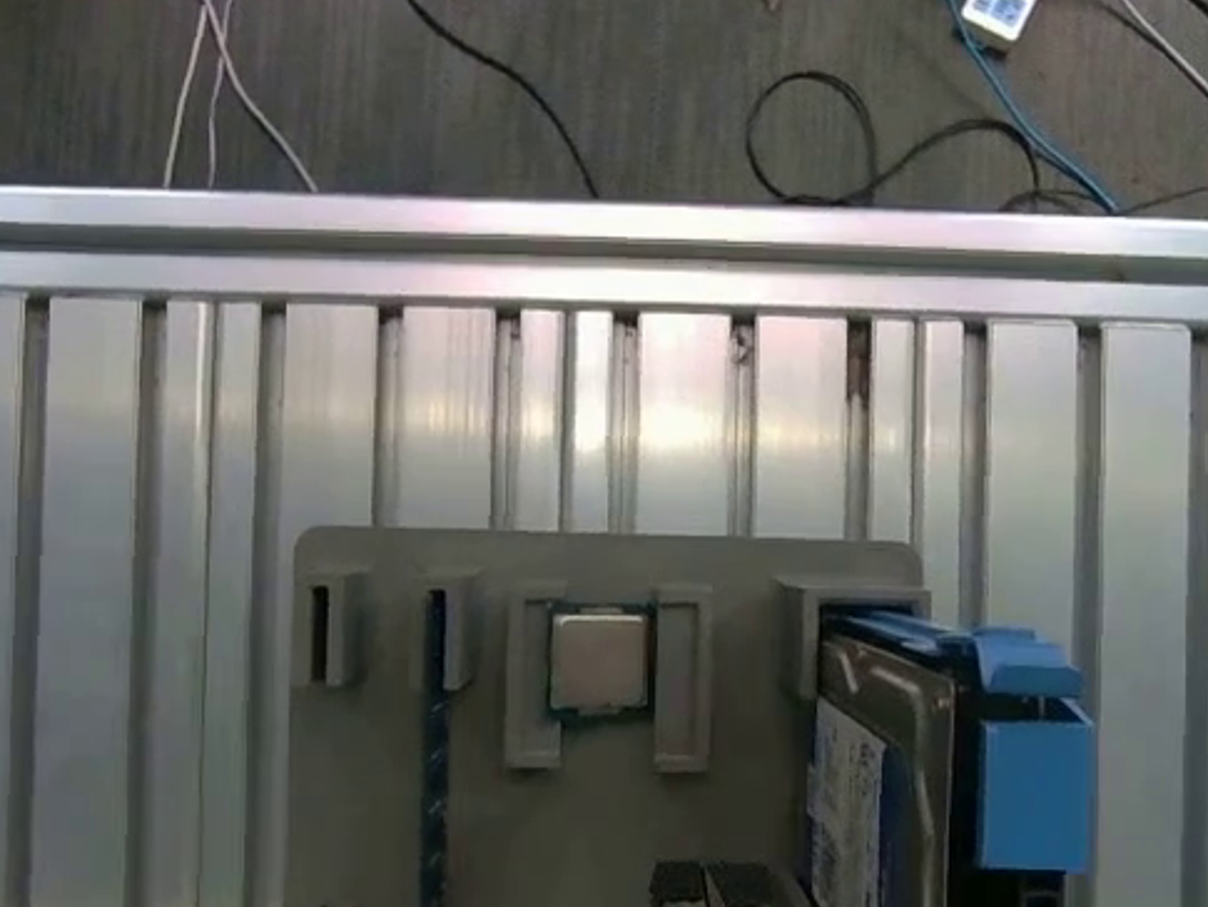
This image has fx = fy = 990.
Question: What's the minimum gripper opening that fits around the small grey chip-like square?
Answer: The small grey chip-like square: about 3.0 centimetres.

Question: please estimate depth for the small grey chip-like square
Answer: The camera is 31.7 centimetres from the small grey chip-like square.

